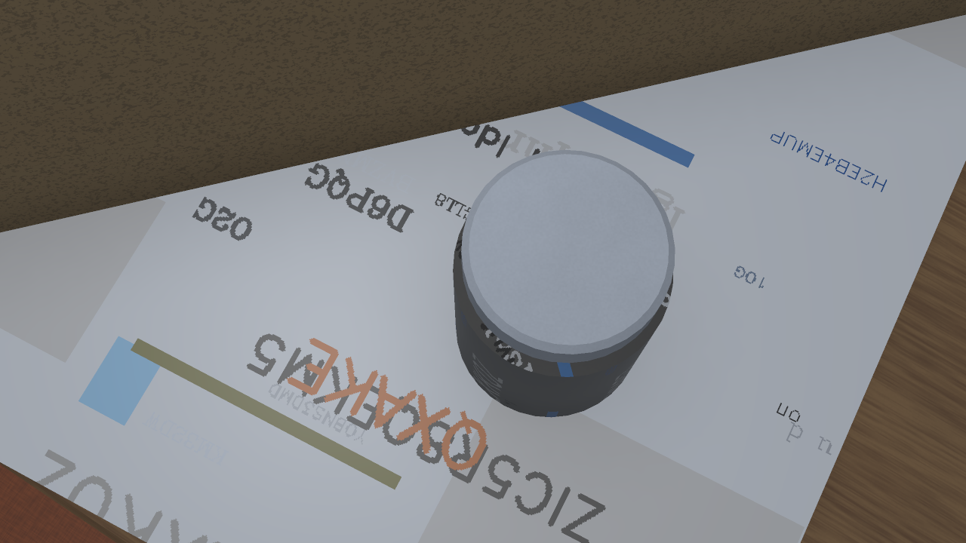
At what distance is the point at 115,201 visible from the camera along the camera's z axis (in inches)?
16.43

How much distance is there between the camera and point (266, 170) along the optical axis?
424 millimetres

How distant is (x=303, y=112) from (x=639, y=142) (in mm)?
122

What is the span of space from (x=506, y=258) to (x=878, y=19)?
194 mm

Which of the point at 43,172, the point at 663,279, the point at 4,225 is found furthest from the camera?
the point at 4,225

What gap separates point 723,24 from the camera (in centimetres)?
40.1

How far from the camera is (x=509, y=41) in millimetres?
374

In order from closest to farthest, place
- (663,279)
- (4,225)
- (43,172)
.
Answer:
(663,279)
(43,172)
(4,225)

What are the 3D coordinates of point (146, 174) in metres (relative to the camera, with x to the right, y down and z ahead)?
(-0.112, -0.032, 0.402)

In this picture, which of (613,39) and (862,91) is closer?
(613,39)

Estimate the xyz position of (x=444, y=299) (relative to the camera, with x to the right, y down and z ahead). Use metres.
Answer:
(-0.013, 0.009, 0.413)

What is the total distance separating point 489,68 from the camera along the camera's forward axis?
1.276 ft

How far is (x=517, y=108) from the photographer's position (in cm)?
42.6

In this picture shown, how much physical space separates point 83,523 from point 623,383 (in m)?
0.963

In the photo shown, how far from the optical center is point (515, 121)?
1.417 feet

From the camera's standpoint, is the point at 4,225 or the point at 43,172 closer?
the point at 43,172

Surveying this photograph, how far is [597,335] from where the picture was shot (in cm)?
31.3

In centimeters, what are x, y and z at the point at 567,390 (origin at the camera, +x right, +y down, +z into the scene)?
(2.5, 3.5, 35.1)

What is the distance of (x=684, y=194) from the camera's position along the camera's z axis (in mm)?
425

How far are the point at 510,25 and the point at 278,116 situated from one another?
0.080 meters

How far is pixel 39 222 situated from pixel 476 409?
0.165 m

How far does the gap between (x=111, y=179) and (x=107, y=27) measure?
0.098 metres

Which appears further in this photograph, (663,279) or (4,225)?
(4,225)
